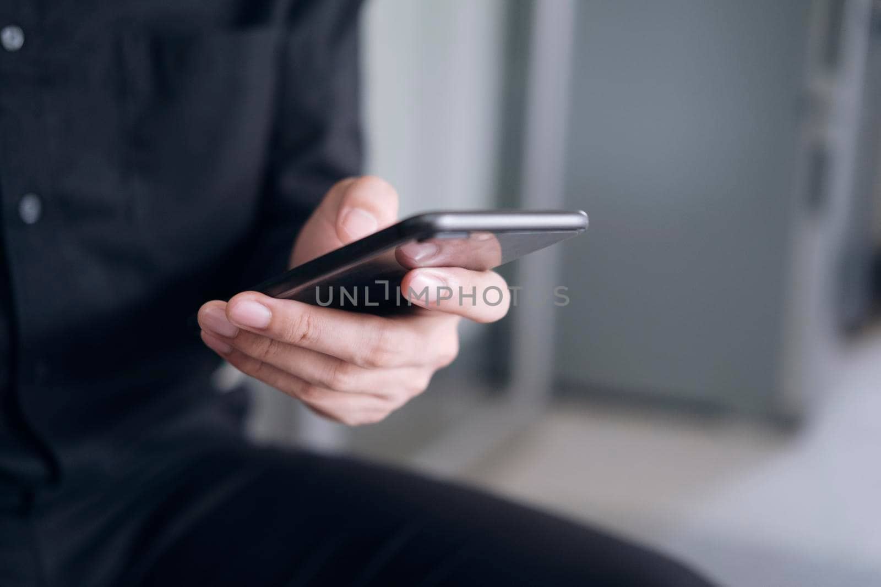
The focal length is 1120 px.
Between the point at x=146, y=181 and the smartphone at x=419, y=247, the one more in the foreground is the smartphone at x=419, y=247.
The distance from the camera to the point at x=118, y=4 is 57 cm.
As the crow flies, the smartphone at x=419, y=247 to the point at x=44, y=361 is 24 cm.
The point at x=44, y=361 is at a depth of 53 cm.
